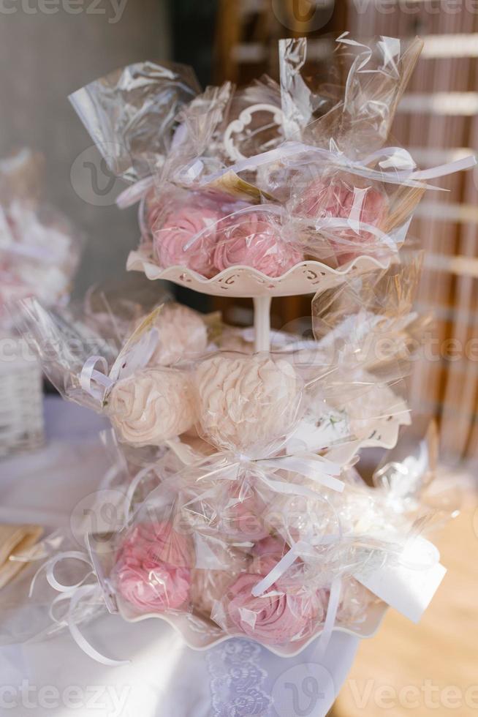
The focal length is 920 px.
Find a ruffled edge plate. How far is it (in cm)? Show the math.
Position in the image: (216, 635)
Edges: (120, 613), (376, 631)
Apparent size = sqrt((376 - 120)**2 + (631 - 613)**2) = 257 px
Physical size ~ 19.3 cm
Distance from the camera = focal length * physical size / apparent size = 920 * 19.3 / 257 = 69.1 cm
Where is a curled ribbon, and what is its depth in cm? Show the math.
Position in the image: (74, 601)
Edges: (55, 556), (107, 666)
Apparent size = sqrt((107 - 55)**2 + (666 - 556)**2) = 122 px
Physical size ~ 9.5 cm
Distance from the camera = focal length * physical size / apparent size = 920 * 9.5 / 122 = 71.6 cm
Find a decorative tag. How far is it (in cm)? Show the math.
Position in the image: (407, 579)
Edges: (378, 597), (439, 557)
Apparent size = sqrt((439 - 378)**2 + (597 - 557)**2) = 73 px
Physical size ~ 5.6 cm
Distance from the camera = focal length * physical size / apparent size = 920 * 5.6 / 73 = 70.6 cm
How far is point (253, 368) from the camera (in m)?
0.657
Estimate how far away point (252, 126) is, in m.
0.760
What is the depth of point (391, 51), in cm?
69.3
